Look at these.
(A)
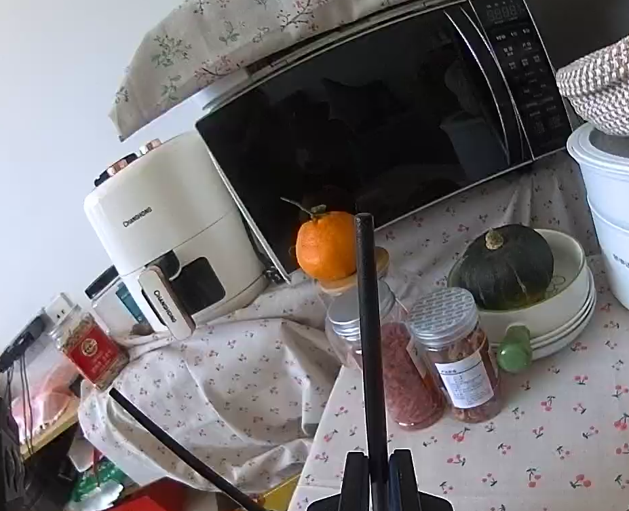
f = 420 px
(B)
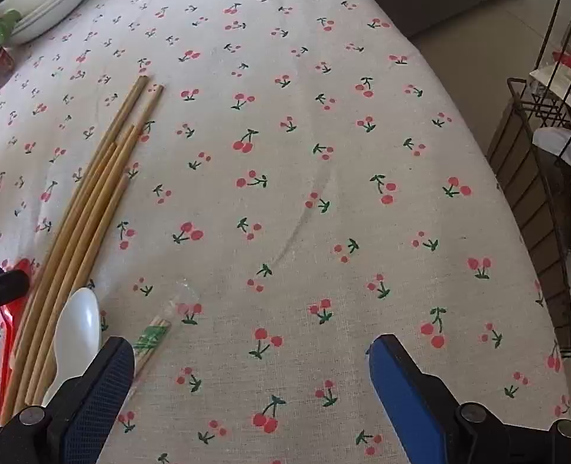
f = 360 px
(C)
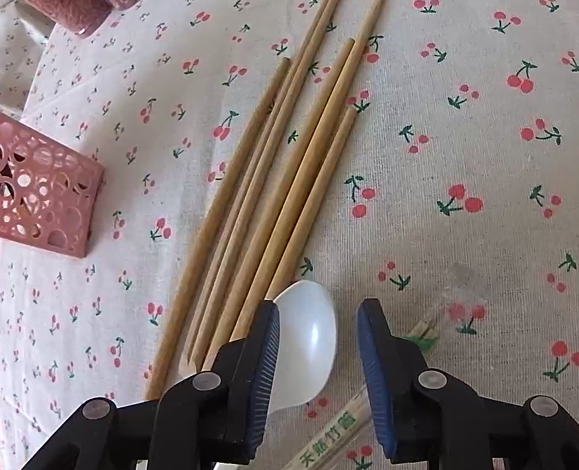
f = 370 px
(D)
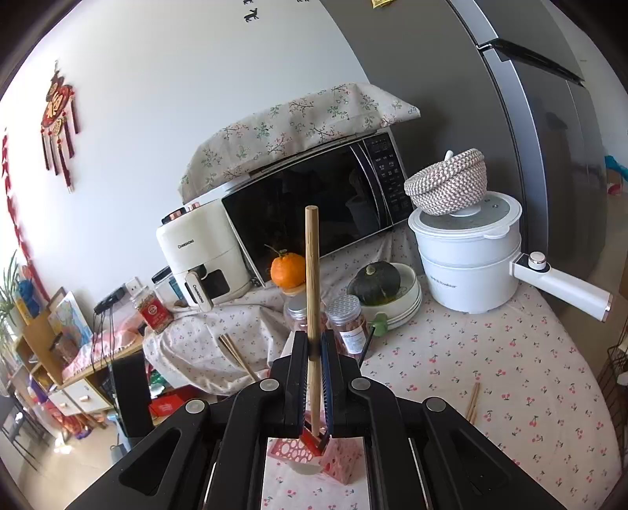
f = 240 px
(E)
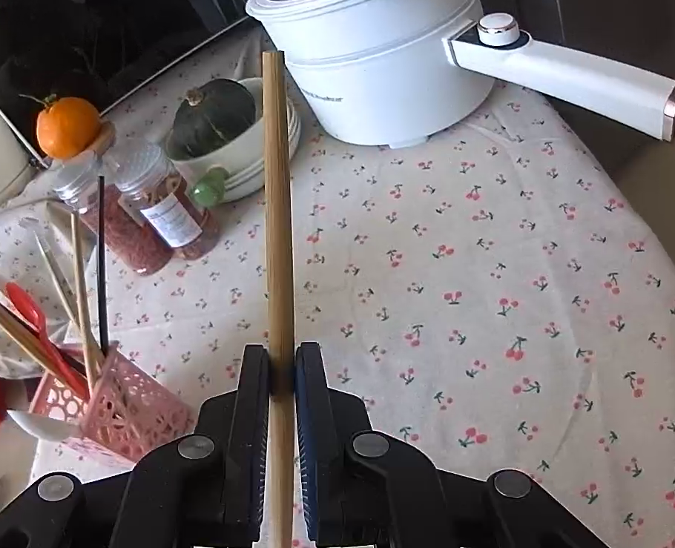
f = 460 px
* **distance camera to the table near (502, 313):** 0.308 meters.
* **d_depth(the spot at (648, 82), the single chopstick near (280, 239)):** 0.102 meters.
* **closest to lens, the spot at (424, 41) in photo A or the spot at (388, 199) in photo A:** The spot at (424, 41) in photo A.
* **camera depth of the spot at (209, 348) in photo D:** 0.641 meters.
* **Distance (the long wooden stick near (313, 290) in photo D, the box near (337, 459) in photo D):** 0.231 meters.
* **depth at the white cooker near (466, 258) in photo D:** 0.336 meters.
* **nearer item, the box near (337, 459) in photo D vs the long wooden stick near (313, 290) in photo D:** The long wooden stick.
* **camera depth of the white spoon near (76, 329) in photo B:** 0.171 meters.
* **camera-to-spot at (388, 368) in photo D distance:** 0.388 meters.
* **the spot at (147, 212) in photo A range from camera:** 0.579 meters.
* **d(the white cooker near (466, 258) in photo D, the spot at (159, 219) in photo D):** 0.987 meters.
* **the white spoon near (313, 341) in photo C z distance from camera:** 0.130 meters.
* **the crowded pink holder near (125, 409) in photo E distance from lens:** 0.286 meters.
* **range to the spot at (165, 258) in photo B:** 0.192 meters.
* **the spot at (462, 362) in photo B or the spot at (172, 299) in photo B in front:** The spot at (462, 362) in photo B.
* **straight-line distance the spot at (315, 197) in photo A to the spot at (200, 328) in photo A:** 0.274 meters.
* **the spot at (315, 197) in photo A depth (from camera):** 0.526 meters.
